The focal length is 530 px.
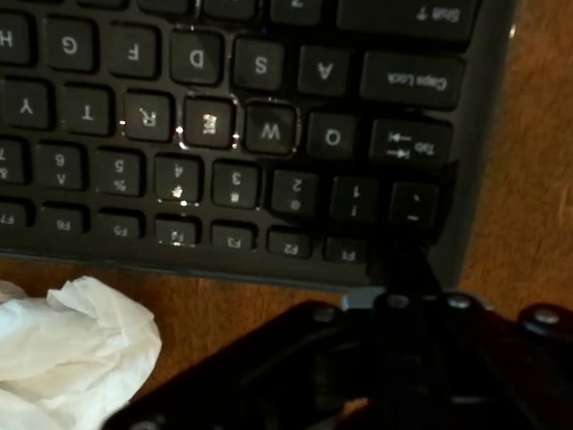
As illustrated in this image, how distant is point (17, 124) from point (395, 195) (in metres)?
0.119

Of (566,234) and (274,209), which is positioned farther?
(566,234)

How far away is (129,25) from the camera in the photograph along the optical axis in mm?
155

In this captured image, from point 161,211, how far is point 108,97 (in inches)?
1.54

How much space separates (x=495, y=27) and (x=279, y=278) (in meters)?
0.103

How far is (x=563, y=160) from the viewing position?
182mm

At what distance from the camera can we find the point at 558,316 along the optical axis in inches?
4.59

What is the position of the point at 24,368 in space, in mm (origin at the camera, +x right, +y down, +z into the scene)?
(-105, 61, 214)

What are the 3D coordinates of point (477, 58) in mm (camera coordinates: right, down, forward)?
(56, -46, 155)

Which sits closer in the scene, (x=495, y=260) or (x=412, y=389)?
(x=412, y=389)

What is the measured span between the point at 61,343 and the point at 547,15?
0.206 meters

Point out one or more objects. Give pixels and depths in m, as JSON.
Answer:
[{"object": "keyboard", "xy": [122, 106], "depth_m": 0.165}, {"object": "tilde key", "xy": [420, 211], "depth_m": 0.167}, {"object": "crumpled white cloth", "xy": [6, 352], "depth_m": 0.204}]

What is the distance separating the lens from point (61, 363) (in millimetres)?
213

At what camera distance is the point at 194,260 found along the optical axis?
18.2 cm

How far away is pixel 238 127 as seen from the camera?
0.164 meters

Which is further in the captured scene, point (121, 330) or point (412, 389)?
point (121, 330)

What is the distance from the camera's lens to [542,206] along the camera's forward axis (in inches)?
7.45

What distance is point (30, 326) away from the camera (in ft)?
0.658
